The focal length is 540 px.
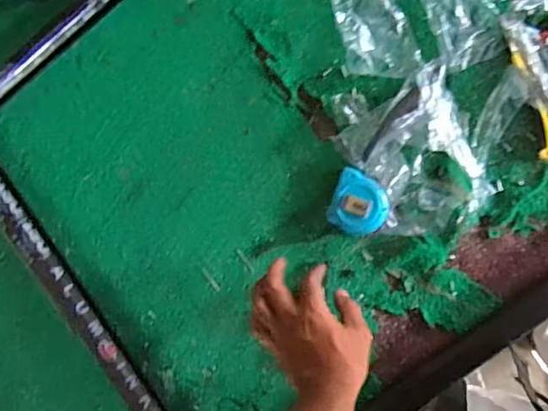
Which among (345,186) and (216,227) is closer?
(345,186)

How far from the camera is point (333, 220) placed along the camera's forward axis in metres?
0.642

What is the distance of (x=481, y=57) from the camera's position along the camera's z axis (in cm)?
63.3

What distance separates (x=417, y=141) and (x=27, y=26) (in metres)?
0.526

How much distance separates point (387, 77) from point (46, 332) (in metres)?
0.572

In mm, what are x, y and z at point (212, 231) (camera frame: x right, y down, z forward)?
(-80, 34, 703)

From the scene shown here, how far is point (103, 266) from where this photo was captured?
0.730 metres

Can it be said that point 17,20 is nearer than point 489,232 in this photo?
No

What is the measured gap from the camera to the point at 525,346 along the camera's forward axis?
114.3 cm

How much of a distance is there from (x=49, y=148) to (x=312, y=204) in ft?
1.202

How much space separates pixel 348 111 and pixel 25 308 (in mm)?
515

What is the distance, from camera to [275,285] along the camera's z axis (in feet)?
1.864

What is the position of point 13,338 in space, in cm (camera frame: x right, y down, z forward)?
(-36.5, 18.7, 76.9)

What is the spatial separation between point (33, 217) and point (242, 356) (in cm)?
33.1

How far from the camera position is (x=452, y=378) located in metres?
0.628

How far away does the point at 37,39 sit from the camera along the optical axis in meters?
0.722

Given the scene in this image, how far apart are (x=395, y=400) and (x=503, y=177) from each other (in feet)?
0.964

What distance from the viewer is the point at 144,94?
72.8cm

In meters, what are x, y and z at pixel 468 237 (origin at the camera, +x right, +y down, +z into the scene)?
(0.232, 0.038, 0.634)

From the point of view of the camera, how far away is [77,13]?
2.314ft

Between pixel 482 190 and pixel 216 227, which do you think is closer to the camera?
pixel 482 190
